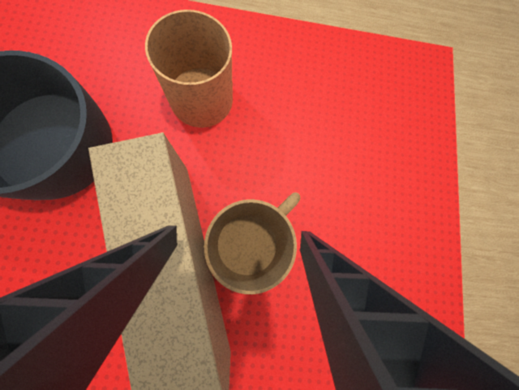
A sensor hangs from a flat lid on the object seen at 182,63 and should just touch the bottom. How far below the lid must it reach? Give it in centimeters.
7.4
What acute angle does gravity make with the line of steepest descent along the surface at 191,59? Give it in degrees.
0
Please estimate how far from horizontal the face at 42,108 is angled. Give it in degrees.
0
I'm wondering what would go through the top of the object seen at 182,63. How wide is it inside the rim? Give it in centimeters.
6.9
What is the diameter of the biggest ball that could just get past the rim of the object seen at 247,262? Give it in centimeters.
6.9
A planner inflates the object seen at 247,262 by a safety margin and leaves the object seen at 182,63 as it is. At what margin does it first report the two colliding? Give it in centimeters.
10.2
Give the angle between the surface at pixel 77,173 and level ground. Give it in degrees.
87
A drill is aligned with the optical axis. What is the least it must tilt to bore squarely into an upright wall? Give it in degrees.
78
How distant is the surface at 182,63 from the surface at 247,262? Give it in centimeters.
22.5
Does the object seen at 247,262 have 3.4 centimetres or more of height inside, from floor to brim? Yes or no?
Yes.
